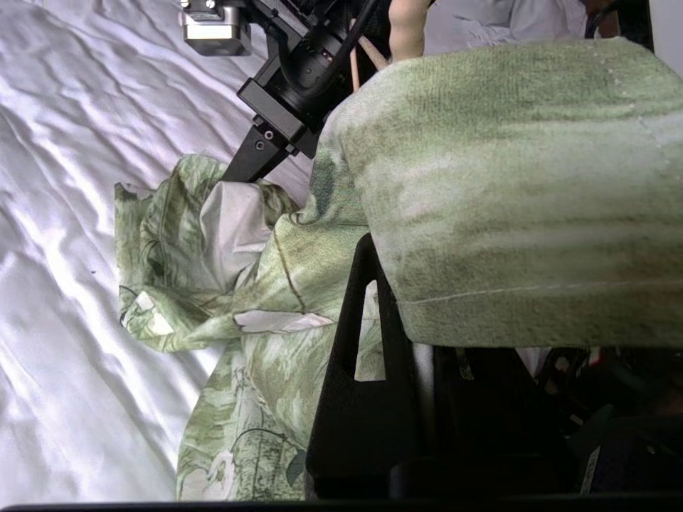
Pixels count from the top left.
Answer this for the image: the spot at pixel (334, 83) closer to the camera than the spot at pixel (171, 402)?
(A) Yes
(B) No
(A)
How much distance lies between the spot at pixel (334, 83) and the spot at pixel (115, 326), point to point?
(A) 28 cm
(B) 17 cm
(A)
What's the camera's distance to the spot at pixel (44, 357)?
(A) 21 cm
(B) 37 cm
(B)
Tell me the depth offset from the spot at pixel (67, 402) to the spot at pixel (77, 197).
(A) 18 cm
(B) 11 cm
(B)
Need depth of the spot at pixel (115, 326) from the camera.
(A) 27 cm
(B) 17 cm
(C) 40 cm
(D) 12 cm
(C)
